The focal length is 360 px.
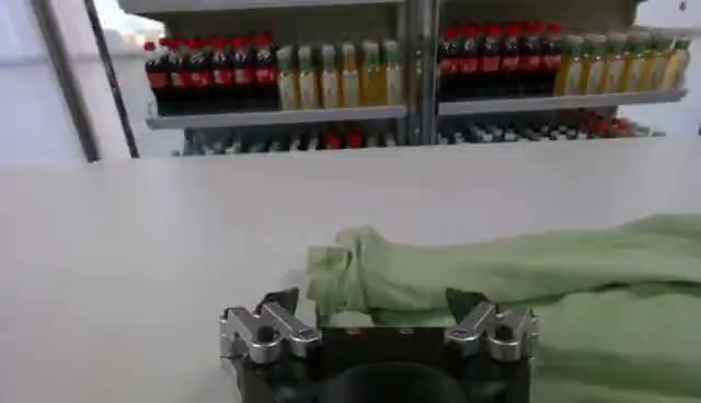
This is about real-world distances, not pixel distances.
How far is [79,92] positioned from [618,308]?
7.373ft

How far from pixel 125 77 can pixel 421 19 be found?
4.526 feet

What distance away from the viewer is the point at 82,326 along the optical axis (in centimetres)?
24.1

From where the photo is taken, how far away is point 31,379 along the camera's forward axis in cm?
20.5

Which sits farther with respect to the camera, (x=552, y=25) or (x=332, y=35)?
(x=332, y=35)

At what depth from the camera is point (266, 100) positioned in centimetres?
124.6

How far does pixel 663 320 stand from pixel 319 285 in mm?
219

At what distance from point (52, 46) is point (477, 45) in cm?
188.1

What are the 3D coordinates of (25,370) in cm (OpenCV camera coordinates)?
(-19.1, 9.6, 21.1)

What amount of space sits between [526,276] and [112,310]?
11.64 inches

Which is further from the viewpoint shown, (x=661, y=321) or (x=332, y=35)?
(x=332, y=35)

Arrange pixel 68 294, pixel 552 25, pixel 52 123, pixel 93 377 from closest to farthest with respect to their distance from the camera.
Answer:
pixel 93 377, pixel 68 294, pixel 552 25, pixel 52 123

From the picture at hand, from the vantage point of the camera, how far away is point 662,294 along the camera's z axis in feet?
0.81

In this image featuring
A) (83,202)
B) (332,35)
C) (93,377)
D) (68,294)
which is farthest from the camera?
(332,35)

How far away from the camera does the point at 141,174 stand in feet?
1.68

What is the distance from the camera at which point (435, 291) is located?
0.26 meters

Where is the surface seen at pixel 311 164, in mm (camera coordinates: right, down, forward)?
(-57, -59, 520)

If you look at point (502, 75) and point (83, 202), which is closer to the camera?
point (83, 202)

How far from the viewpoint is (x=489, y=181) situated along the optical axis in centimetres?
44.4

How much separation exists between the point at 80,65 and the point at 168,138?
57.6cm

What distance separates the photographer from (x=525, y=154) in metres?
0.53

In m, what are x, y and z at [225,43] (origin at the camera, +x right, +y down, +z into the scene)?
(-0.423, -0.547, 1.206)

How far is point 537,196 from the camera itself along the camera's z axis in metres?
0.40
